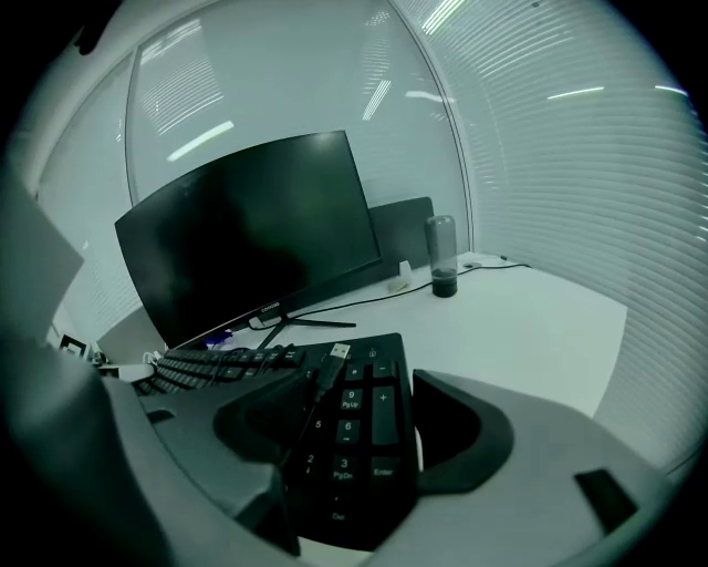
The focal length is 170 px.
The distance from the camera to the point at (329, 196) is 36.3 cm.
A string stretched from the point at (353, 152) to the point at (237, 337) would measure 71.9 cm.
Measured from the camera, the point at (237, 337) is 48.6 cm away.
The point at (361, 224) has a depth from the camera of 40.9 cm.
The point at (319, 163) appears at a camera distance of 33.4 cm.
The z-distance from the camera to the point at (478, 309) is 32.9 cm.
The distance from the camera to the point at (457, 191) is 57.0 cm.
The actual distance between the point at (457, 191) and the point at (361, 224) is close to 49.0 cm.
